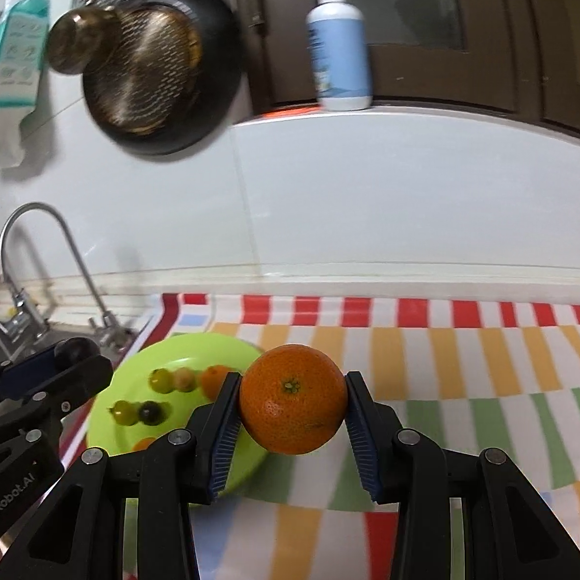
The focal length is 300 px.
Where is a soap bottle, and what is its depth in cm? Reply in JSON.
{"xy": [350, 72], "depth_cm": 25.2}
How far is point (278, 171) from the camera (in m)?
0.325
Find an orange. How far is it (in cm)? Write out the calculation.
Pixel: (292, 391)
Opposite edges: (239, 399), (347, 399)
Span in pixels = 347 − 239 = 108 px
Actual span ≈ 3.8 cm
Depth = focal length × actual span / span in pixels = 300 × 3.8 / 108 = 10.6 cm
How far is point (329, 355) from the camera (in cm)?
34.1
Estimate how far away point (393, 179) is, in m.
0.309
